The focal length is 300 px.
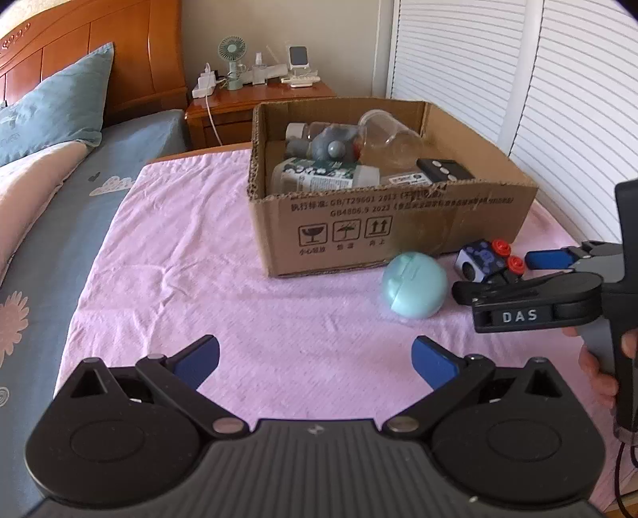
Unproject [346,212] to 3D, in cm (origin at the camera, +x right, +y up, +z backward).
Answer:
(2.0, 3.7, -19.7)

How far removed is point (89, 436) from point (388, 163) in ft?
1.113

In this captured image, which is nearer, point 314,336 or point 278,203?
point 278,203

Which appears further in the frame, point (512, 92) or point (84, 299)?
point (512, 92)

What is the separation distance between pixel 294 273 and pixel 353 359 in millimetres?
83

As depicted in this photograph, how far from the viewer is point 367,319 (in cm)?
21.1

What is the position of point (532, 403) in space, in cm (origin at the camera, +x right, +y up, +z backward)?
(5.6, -3.6, -5.6)

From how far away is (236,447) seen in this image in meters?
0.051

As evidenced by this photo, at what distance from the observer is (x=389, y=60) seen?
41.10 inches

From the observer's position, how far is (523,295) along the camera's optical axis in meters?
0.140

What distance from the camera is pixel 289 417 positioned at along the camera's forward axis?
16.4cm

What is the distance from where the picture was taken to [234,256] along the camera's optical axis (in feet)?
0.831

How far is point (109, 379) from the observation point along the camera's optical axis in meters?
0.068

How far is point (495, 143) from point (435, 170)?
52.7cm

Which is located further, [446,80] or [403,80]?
[403,80]

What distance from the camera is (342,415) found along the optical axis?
0.539 ft

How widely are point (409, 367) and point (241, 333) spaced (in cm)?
11.9
